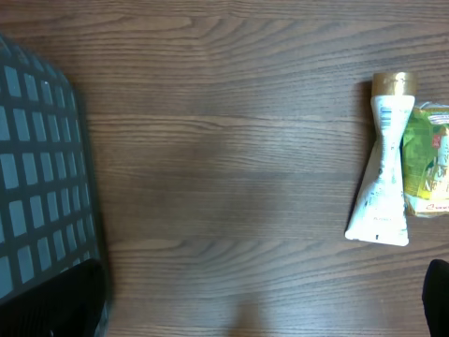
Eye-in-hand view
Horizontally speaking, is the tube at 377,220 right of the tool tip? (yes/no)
Yes
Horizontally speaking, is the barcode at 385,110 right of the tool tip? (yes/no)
Yes
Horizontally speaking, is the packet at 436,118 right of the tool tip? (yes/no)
Yes
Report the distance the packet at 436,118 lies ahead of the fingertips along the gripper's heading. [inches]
Approximately 10.0 in
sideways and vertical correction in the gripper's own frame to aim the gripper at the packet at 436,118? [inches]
Right: 7.7 in / down: 1.0 in
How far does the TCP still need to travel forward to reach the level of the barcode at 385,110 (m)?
Approximately 0.263 m
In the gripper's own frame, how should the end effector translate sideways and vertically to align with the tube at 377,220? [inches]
Right: 5.8 in / down: 5.9 in
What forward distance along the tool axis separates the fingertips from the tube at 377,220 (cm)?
Approximately 23.9 cm
